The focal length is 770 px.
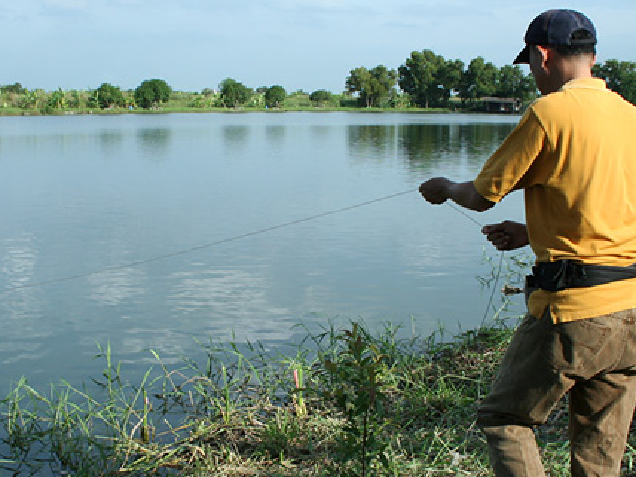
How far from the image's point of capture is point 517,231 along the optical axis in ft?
9.54

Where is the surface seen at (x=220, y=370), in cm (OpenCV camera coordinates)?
(-72, 98, 562)

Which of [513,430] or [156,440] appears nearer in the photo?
[513,430]

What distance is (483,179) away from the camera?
257cm

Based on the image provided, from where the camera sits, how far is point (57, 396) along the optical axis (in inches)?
210

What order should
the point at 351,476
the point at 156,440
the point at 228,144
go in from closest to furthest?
the point at 351,476, the point at 156,440, the point at 228,144

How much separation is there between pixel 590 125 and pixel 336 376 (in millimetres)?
1594

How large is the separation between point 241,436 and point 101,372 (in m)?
1.87

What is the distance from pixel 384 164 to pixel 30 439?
60.4 feet

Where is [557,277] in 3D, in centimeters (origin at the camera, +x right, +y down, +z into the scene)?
(76, 13, 248)

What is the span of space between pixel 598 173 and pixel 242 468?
225 centimetres

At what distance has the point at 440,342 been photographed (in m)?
6.26

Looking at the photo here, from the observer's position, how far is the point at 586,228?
2.50m

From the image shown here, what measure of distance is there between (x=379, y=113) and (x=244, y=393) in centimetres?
7606

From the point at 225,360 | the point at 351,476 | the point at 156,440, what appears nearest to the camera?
the point at 351,476

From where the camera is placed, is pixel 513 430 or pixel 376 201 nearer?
pixel 513 430

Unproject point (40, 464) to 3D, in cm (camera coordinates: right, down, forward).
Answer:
(-164, 133, 443)

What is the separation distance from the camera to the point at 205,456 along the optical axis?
158 inches

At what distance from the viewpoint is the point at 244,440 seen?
427 centimetres

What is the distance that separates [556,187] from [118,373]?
369 cm

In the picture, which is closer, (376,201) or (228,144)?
(376,201)

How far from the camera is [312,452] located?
158 inches

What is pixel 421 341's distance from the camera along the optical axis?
21.3 ft
